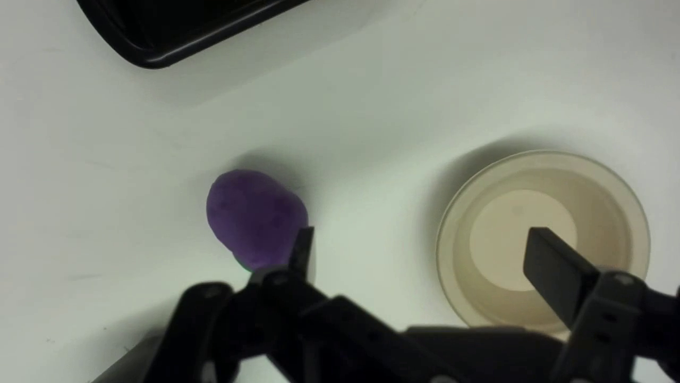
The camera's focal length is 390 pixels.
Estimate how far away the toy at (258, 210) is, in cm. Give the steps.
Actual size ≈ 6.2 cm
Opposite edges: (230, 250), (279, 182)
Apparent size = √((279 − 230)² + (250 − 182)²) = 84 px
Distance from the camera = focal length × actual size ÷ apparent size = 390 × 6.2 ÷ 84 = 28.8 cm
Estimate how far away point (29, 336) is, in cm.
37.5
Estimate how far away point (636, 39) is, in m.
0.302
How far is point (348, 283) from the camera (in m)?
0.347
